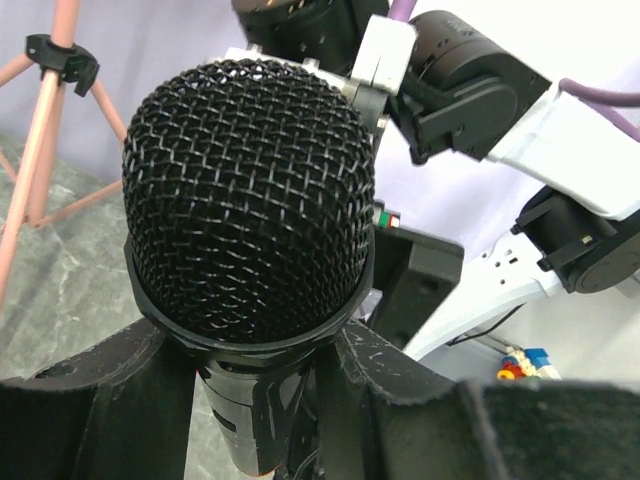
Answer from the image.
Point (602, 243) has a depth from the camera of 38.7 cm.
The distance between the camera and point (248, 402) comes out to 10.6 cm.
Comparing point (133, 53) with point (357, 306), the object at greater depth is point (133, 53).
